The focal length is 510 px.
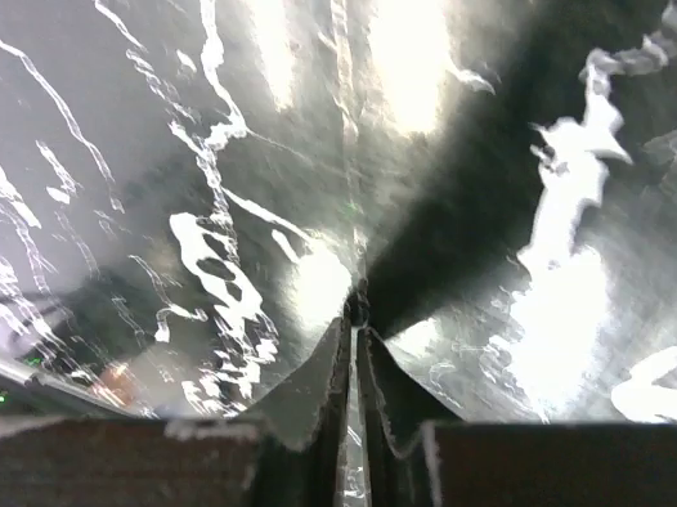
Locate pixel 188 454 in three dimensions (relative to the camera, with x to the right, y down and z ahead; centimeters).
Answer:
(-1.0, 1.3, 3.3)

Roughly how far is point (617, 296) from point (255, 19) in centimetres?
8.9

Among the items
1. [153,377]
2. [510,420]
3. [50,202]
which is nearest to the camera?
[510,420]

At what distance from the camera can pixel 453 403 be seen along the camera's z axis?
15.4 centimetres

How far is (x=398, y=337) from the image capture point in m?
0.143

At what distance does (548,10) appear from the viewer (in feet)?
0.237

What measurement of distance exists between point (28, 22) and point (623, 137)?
13.2cm

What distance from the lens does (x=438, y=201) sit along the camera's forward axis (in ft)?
0.343

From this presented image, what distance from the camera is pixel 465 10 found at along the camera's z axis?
7.8 cm

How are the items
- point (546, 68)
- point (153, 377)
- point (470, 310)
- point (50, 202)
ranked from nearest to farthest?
point (546, 68) < point (470, 310) < point (50, 202) < point (153, 377)

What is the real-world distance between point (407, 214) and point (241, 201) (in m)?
0.047

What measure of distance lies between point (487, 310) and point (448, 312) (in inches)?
0.41

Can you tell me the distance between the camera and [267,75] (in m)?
0.102

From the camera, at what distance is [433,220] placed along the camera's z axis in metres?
0.108

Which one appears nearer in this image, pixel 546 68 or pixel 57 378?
pixel 546 68

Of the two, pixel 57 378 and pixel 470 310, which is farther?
pixel 57 378

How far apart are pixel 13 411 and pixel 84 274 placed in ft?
0.969

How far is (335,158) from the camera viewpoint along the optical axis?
0.357 ft

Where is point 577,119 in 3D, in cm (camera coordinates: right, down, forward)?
(3.9, -2.2, 8.1)

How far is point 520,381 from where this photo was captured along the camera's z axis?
132 millimetres

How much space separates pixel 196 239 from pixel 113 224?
0.119ft

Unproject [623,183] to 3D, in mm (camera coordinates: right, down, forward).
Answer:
(49, -12, 84)

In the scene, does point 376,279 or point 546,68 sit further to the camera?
point 376,279
